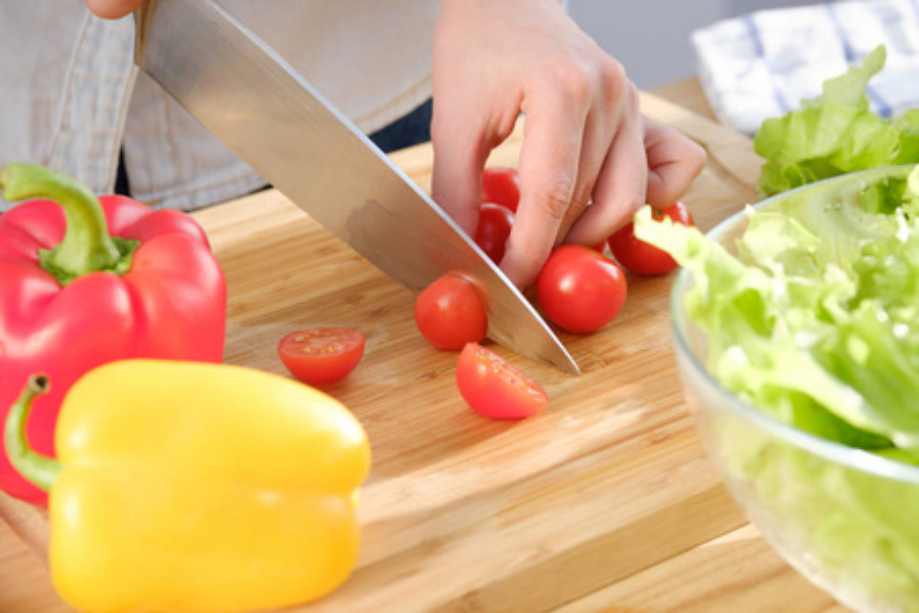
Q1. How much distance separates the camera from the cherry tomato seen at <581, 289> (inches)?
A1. The distance between the lens and the cherry tomato seen at <581, 289> is 27 in.

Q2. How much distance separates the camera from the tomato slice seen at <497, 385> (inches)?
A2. The distance between the lens and the tomato slice seen at <497, 385> is 25 in.

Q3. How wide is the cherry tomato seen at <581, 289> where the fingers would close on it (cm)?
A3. Side to side, the width of the cherry tomato seen at <581, 289> is about 3 cm.

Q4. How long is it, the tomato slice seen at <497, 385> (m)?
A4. In the real world, the longest dimension of the tomato slice seen at <497, 385> is about 0.03 m.

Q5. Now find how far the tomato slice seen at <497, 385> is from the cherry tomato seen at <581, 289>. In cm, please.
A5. Straight-line distance, the cherry tomato seen at <581, 289> to the tomato slice seen at <497, 385>: 6 cm.

